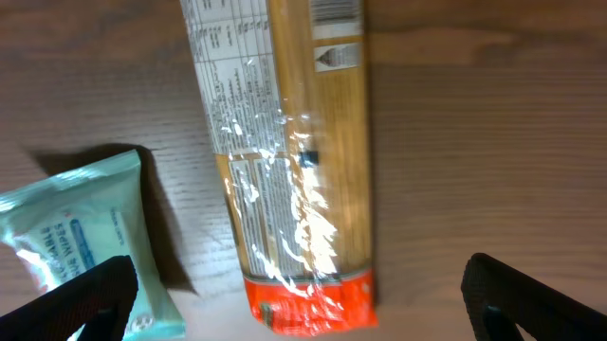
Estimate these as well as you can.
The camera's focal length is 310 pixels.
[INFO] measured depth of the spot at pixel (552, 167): 8.0 in
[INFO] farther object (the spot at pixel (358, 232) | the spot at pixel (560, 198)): the spot at pixel (560, 198)
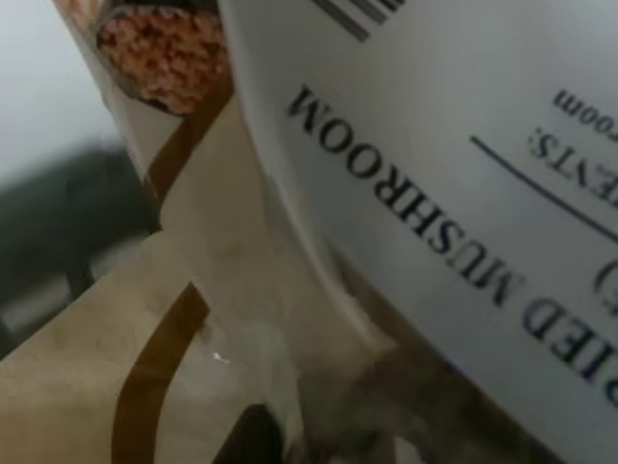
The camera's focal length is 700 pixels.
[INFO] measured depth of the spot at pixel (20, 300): 10.0 in
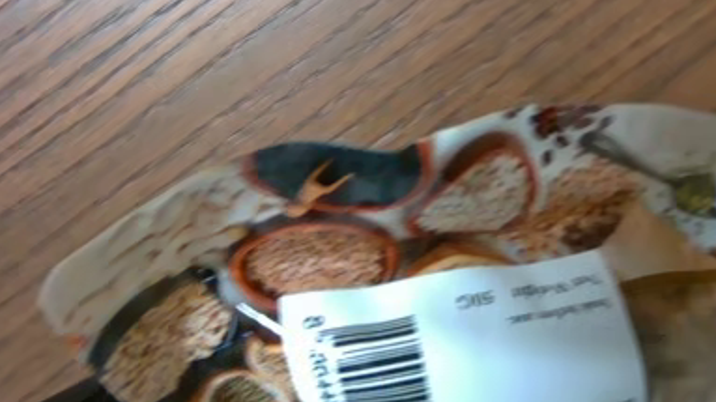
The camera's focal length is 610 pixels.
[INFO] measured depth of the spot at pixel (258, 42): 4.6 in
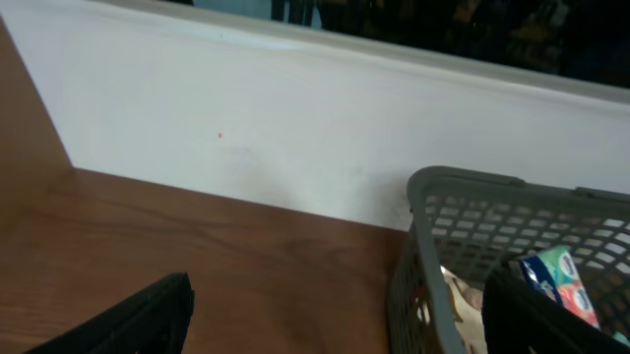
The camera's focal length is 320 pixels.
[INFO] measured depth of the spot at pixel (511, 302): 2.8 in
